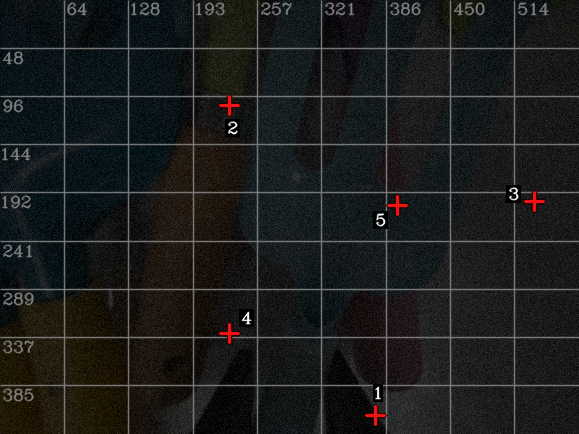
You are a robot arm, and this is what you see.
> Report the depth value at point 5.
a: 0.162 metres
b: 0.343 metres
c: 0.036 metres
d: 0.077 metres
d: 0.077 metres
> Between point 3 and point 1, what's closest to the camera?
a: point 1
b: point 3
a: point 1
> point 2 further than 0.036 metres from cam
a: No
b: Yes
b: Yes
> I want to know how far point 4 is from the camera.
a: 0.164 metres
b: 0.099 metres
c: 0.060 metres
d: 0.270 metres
b: 0.099 metres
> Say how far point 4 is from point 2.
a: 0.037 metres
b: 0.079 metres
b: 0.079 metres
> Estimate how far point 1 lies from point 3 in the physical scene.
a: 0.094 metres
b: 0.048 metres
a: 0.094 metres
